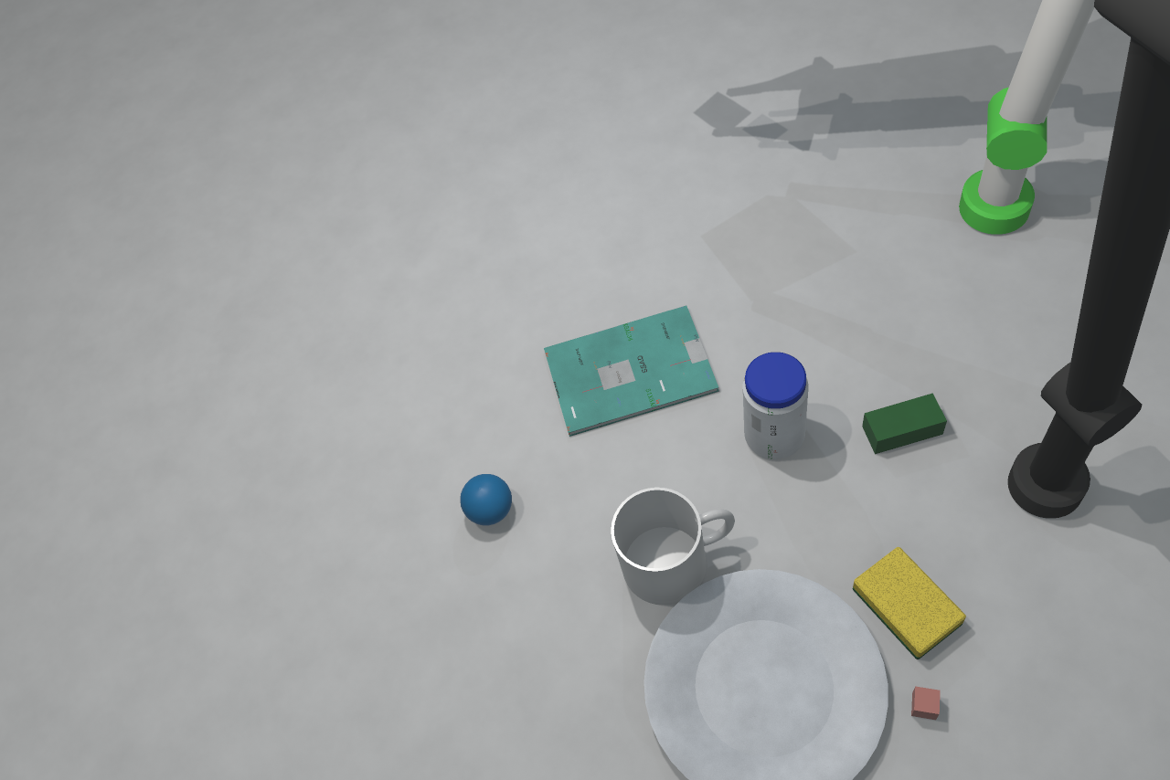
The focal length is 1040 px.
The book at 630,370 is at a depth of one thousand two hundred twenty-five millimetres.
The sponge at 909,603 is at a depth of one thousand twenty-two millimetres.
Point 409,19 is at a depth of one thousand six hundred twenty-eight millimetres.
